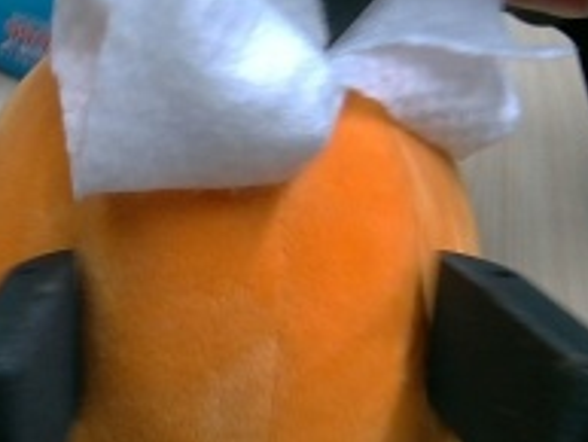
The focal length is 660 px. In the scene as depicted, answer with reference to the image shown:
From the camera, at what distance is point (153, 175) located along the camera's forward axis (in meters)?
0.08

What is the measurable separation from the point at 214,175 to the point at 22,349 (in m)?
0.03

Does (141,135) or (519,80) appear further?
(519,80)

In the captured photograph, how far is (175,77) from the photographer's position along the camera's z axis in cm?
7.7

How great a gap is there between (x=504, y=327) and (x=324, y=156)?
3.2 centimetres

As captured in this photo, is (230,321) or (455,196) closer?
(230,321)

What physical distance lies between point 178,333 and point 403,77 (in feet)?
0.22

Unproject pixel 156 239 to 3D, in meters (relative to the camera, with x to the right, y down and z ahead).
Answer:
(-0.018, 0.002, 0.086)

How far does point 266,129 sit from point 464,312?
3.6 centimetres

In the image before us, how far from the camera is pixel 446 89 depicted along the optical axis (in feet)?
0.41

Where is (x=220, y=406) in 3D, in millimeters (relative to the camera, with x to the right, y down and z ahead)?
(-9, 24, 83)

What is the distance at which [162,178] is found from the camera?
0.08 m

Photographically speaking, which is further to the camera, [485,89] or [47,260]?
[485,89]

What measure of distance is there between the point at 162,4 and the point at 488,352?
58 millimetres

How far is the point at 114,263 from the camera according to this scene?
0.09 metres

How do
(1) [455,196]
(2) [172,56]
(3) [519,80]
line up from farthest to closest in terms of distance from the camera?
(3) [519,80]
(1) [455,196]
(2) [172,56]

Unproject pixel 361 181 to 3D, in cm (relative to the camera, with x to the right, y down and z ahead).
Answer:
(0.9, -0.5, 9.5)

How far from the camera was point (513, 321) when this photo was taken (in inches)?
3.23

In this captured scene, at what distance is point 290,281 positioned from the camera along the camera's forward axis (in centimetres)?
8.7

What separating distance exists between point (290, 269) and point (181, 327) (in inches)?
0.64

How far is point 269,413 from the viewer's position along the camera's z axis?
8.4cm

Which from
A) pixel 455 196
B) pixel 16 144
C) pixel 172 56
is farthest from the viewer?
pixel 455 196

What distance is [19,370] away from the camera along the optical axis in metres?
0.06
